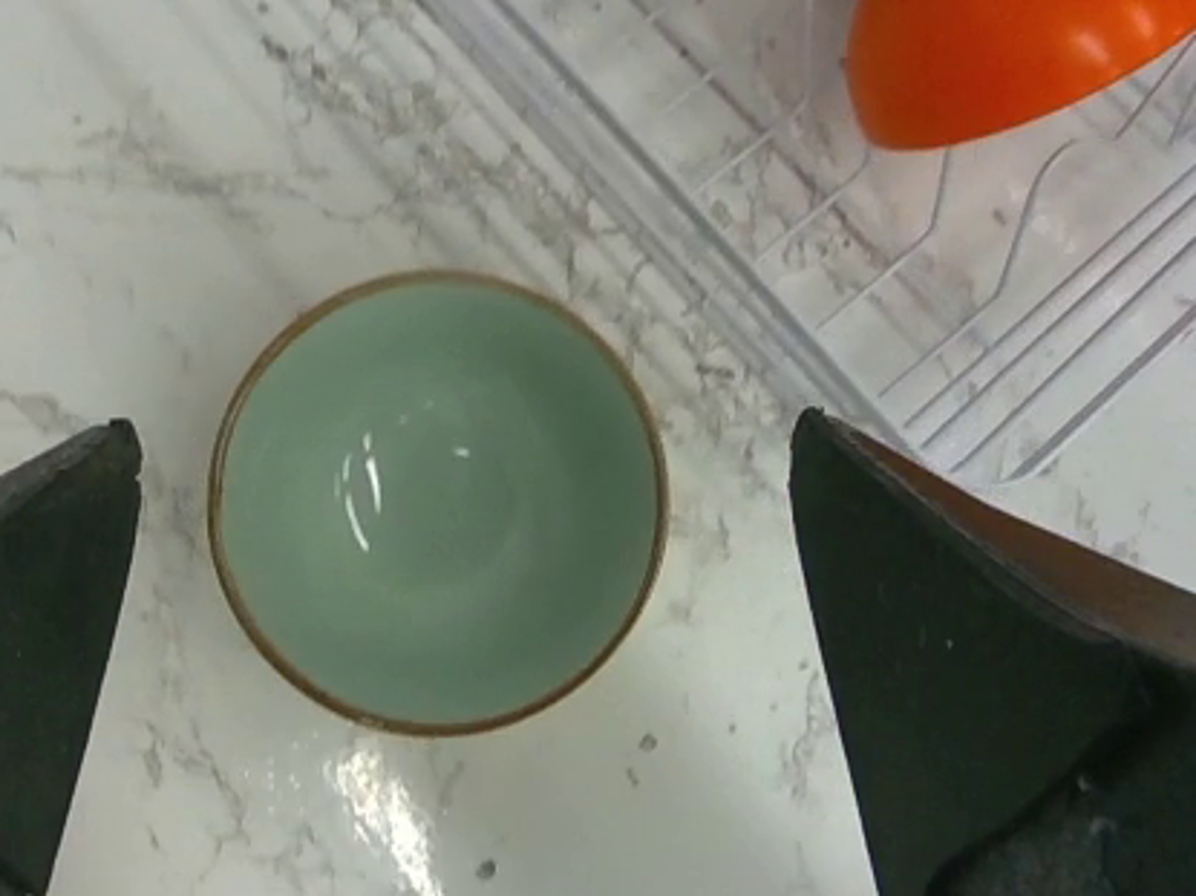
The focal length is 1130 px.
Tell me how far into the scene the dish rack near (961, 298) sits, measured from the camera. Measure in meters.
0.395
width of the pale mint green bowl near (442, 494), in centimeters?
11.8
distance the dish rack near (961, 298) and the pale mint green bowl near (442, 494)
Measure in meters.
0.197
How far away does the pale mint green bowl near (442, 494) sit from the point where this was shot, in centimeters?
34.1
